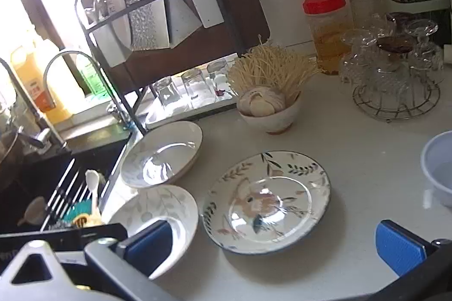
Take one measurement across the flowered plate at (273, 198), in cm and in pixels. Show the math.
Real size ≈ 18.4 cm
Edge pixels: (207, 232), (326, 173)
Size in pixels = √((326 − 207)² + (232 − 173)²) = 133 px
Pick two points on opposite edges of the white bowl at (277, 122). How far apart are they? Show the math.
Real size ≈ 8.8 cm
Edge pixels: (249, 125), (298, 111)
Size in pixels = √((298 − 249)² + (125 − 111)²) = 51 px
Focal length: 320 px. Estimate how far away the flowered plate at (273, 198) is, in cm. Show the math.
Depth = focal length × real size / size in pixels = 320 × 18.4 / 133 = 44.3 cm
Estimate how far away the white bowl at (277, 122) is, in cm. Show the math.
Depth = focal length × real size / size in pixels = 320 × 8.8 / 51 = 55.2 cm
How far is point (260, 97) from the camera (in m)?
0.51
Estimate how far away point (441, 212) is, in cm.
36.6
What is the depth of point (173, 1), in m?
0.54
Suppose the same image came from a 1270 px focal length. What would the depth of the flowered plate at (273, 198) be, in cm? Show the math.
Depth = focal length × real size / size in pixels = 1270 × 18.4 / 133 = 175.7 cm
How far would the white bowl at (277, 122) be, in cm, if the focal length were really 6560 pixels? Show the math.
Depth = focal length × real size / size in pixels = 6560 × 8.8 / 51 = 1131.9 cm
